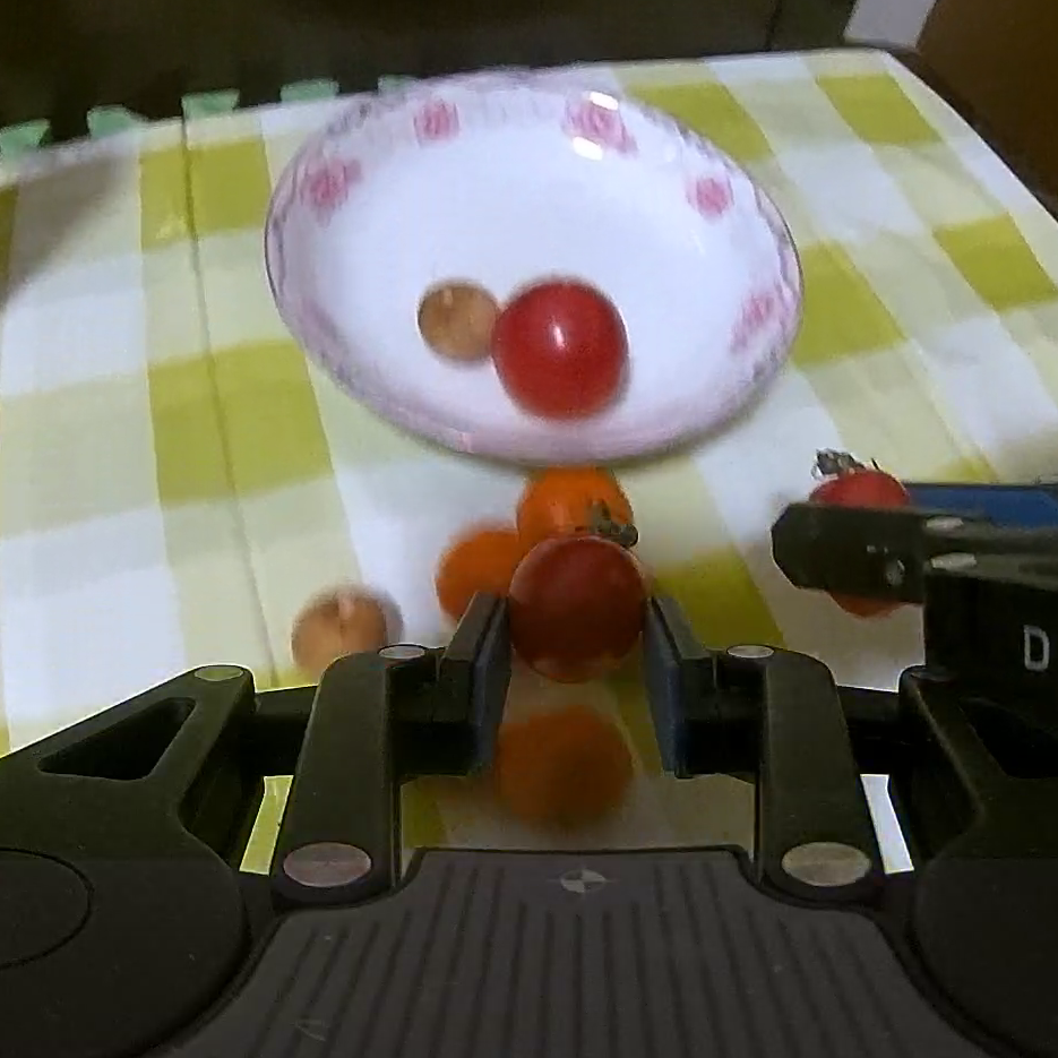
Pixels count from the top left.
Out of the tomato @ (561, 336) and the plate, the one further from the camera is the plate.
The estimated width of the tomato @ (561, 336) is 4cm.
